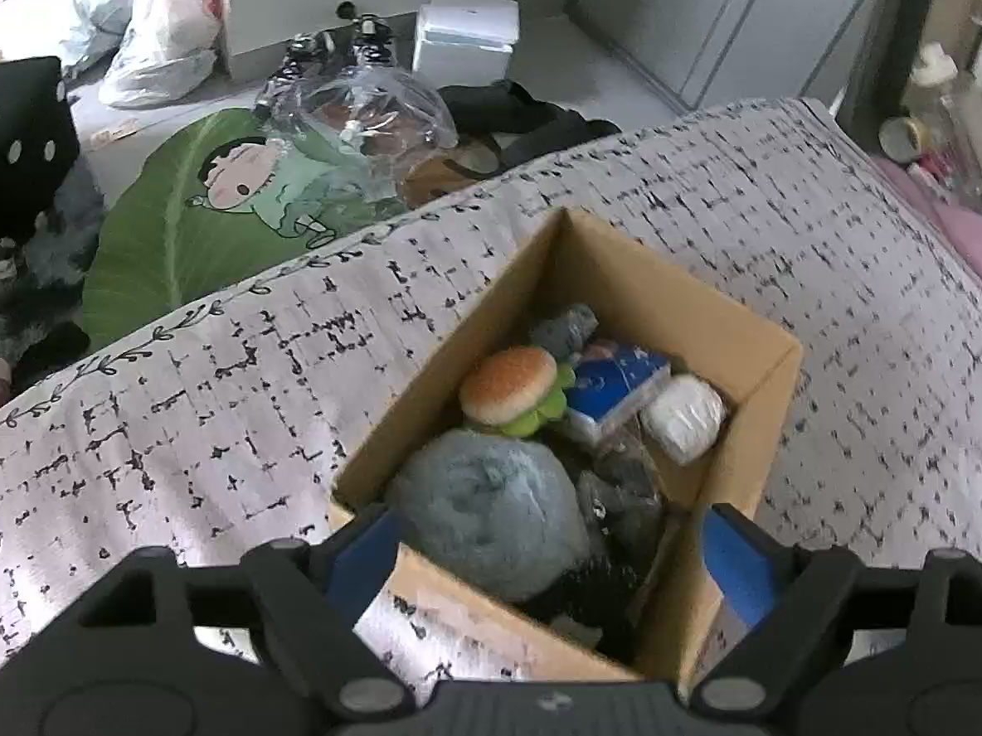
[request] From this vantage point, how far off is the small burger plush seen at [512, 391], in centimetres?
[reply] Approx. 28.7 cm
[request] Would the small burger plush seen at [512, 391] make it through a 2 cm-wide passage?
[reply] No
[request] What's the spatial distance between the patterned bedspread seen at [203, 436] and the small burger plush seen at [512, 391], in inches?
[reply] Approx. 6.7 in
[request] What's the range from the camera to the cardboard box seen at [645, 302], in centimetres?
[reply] Approx. 33.8 cm
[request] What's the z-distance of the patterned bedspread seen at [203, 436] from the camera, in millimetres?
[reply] Approx. 293 mm
